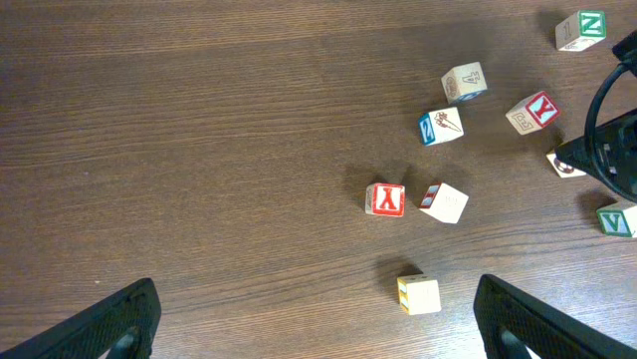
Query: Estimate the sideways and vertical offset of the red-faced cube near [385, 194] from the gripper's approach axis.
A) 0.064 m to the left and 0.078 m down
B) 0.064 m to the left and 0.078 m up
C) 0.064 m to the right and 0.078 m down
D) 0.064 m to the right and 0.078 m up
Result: C)
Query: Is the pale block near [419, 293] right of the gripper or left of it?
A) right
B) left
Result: A)
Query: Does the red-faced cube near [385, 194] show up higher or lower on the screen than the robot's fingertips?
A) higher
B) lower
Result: A)
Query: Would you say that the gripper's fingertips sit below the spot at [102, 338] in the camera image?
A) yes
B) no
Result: B)
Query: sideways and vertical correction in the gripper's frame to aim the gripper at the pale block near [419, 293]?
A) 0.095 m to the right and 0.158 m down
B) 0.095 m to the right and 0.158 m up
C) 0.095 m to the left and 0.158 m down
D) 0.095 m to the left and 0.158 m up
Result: A)
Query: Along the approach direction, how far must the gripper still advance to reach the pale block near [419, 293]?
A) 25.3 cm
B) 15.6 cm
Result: B)
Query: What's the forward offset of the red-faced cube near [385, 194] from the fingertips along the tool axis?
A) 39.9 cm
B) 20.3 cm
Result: B)
